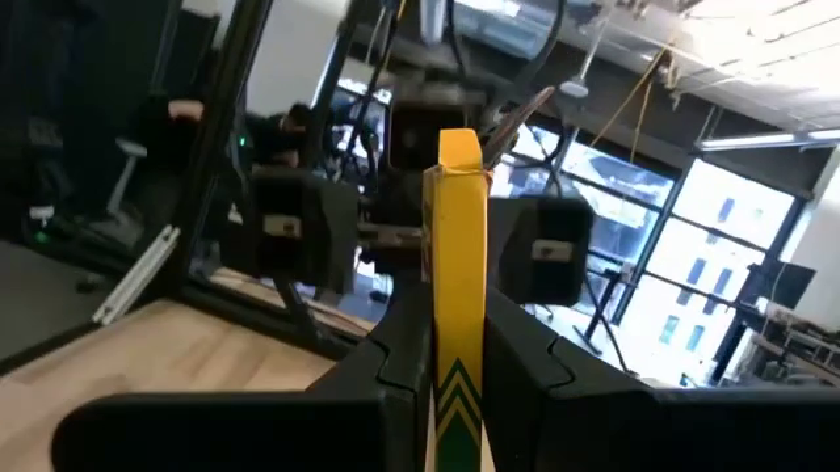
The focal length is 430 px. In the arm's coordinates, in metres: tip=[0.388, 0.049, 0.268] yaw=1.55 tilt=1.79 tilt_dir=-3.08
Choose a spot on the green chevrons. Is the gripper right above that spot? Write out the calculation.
Green chevrons: pixel (458, 374)
Spot straight below the gripper: below the picture
Error right in the picture ≈ 0.000 m
Error up in the picture ≈ -0.026 m (as if seen from straight overhead; perspective puts the point's pixel above the landing spot)
Picture right, in the arm's axes = (cos(yaw), sin(yaw)) = (cos(1.55), sin(1.55)) = (0.021, 1.000)
Picture up, in the arm's axes = (-sin(yaw), cos(yaw)) = (-1.000, 0.021)
Move = error right × picture right + error up × picture up = 0.000 × (0.021, 1.000) + (-0.026) × (-1.000, 0.021) = (0.026, -0.001) m
Target = tip + move = (0.388, 0.049) + (0.026, -0.001) = (0.414, 0.048) m
Length of the move = √(0.026² + (-0.001)²) = 0.026 m
Lined up (within 0.02 m)? 0.026 ≥ 0.02, so no
